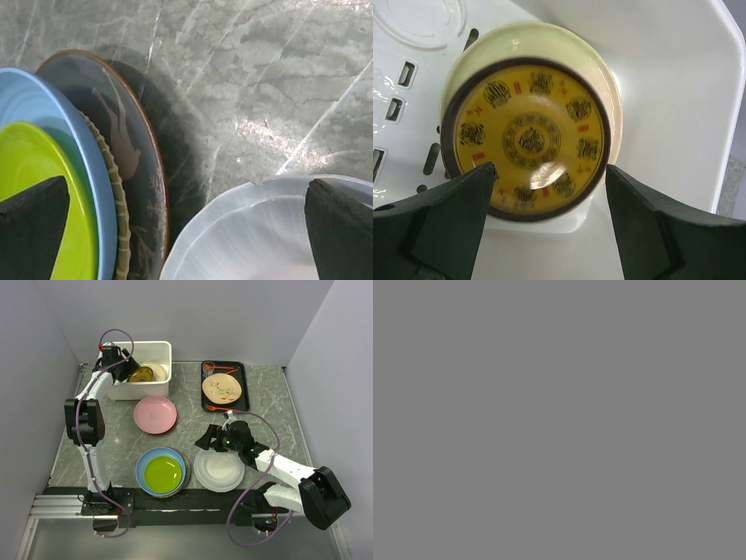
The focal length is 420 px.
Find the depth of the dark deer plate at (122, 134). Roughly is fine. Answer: 288 mm
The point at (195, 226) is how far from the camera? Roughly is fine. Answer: 201 mm
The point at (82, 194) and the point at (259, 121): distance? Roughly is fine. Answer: 119 mm
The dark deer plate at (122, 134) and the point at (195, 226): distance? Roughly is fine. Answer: 109 mm
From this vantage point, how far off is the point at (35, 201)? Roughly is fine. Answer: 122 mm
